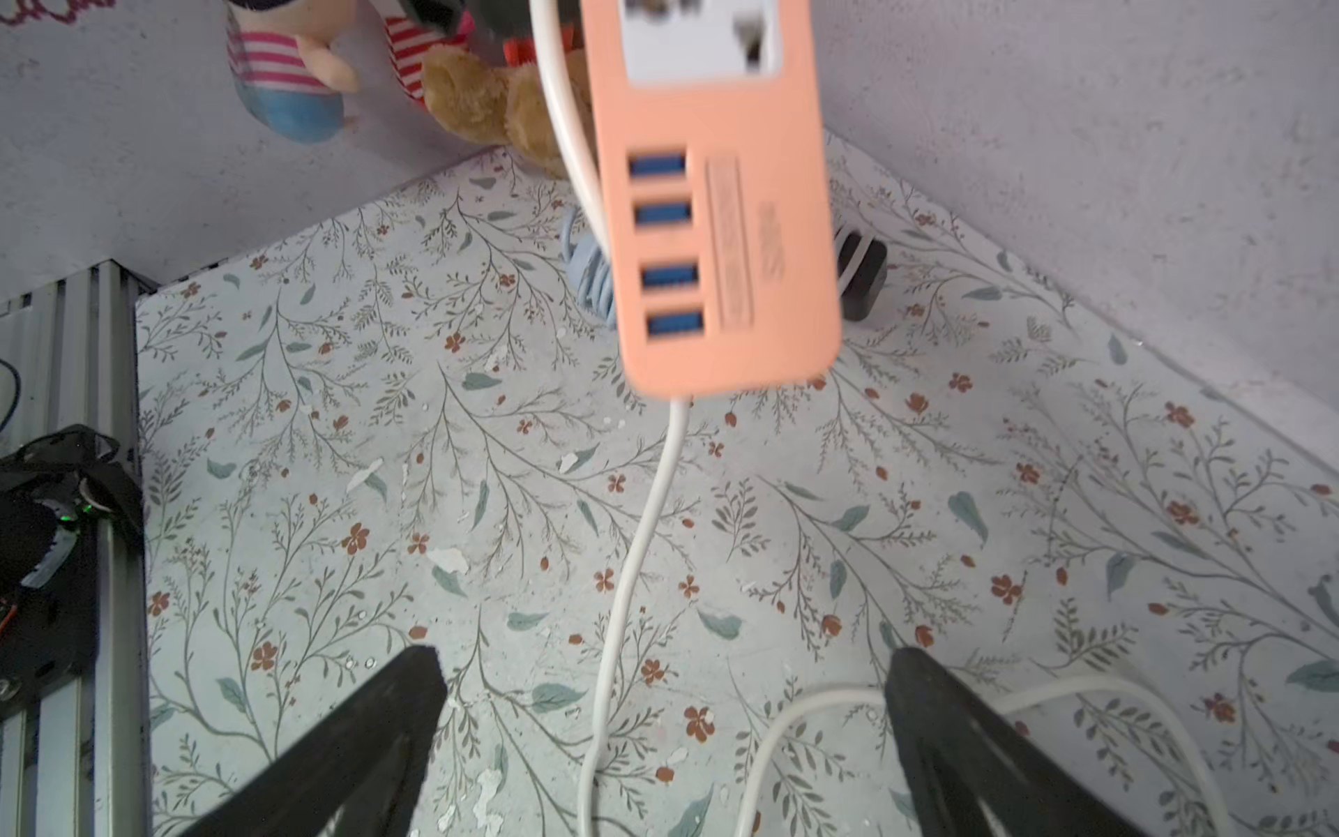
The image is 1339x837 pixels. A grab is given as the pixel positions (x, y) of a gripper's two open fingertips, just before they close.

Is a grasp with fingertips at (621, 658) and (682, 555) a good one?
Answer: No

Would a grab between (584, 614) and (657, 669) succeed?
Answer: No

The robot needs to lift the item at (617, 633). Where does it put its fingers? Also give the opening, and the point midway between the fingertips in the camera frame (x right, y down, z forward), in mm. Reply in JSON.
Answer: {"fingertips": [[591, 573], [664, 624]], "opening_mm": 47, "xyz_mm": [-20, 94, 251]}

